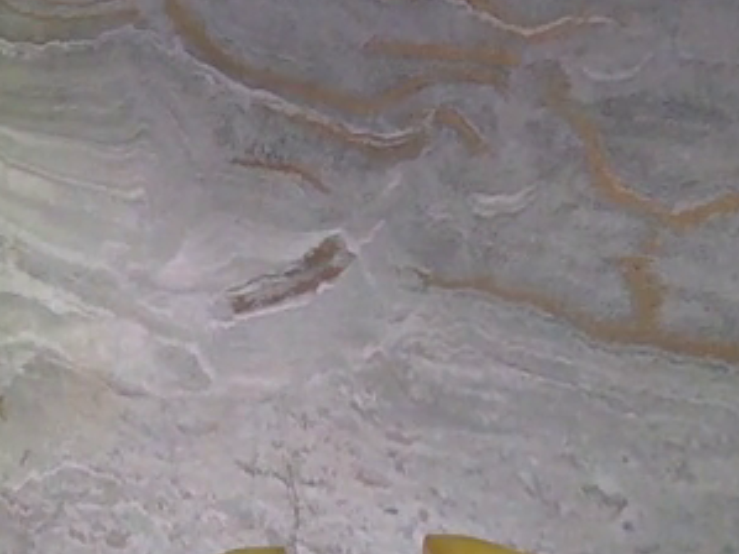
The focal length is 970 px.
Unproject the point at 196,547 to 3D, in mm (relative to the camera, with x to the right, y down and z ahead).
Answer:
(-29, 44, 161)

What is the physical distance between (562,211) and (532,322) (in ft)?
0.048

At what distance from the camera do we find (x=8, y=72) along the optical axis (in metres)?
0.175

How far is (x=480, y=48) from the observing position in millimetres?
123

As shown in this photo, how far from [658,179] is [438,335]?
0.118ft

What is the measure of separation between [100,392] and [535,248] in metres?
0.087

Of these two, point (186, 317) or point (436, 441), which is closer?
point (436, 441)

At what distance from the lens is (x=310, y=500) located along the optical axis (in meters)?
0.146

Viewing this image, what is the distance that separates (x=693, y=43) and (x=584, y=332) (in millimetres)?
36

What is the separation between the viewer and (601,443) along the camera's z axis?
120mm

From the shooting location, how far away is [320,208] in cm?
13.9

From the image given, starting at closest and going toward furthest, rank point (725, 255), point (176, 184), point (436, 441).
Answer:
1. point (725, 255)
2. point (436, 441)
3. point (176, 184)

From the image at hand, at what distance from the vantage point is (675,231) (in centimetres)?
11.2

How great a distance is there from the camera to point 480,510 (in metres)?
0.130

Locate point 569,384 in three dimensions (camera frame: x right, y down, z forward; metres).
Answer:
(0.025, 0.013, 0.121)

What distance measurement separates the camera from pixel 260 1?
14.1 cm

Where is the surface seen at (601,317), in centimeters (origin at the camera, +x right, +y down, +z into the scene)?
(2.8, 0.5, 11.8)

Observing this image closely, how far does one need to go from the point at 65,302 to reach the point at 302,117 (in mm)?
63

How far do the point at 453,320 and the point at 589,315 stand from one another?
0.019 m

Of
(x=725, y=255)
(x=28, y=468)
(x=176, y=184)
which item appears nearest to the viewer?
(x=725, y=255)

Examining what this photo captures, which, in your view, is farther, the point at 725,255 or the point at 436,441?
the point at 436,441

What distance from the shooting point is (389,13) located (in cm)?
12.9
